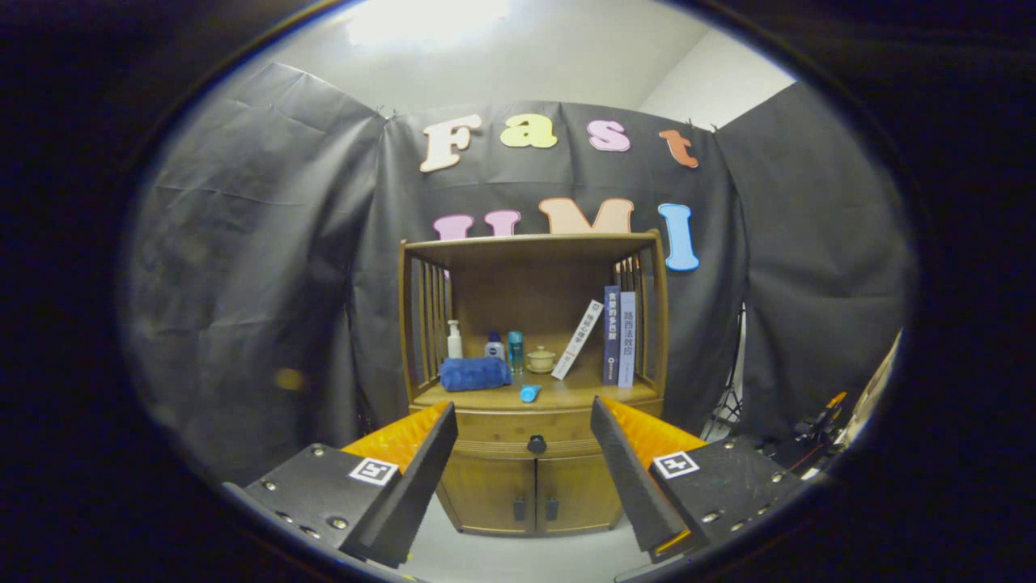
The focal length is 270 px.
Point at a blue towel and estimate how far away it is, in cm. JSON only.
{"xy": [469, 373], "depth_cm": 59.9}
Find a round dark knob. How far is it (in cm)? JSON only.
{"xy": [537, 444], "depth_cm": 46.1}
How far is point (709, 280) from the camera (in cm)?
86.6
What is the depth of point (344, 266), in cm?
76.1
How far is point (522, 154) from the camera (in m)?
0.91
